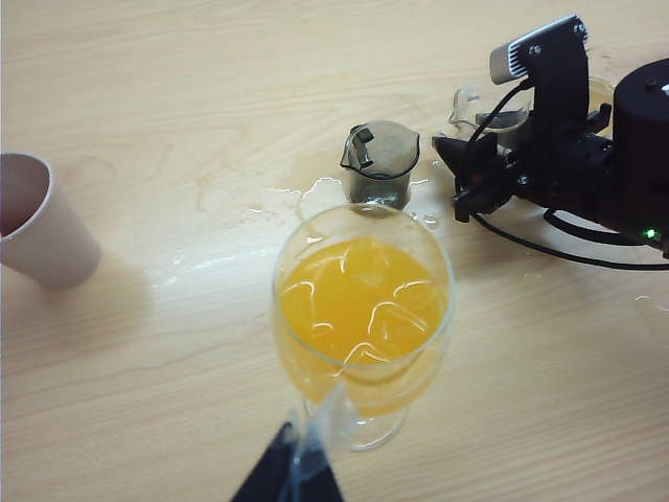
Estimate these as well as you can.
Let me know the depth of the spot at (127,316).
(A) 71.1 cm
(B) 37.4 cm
(B)

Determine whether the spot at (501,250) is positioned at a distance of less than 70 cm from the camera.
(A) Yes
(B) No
(A)

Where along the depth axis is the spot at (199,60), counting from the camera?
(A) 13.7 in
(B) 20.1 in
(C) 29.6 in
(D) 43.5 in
(B)

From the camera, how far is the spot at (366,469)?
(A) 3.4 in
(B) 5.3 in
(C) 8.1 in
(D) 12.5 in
(D)

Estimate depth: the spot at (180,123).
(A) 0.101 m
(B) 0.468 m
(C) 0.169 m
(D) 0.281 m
(B)

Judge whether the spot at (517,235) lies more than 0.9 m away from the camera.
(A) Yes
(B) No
(B)

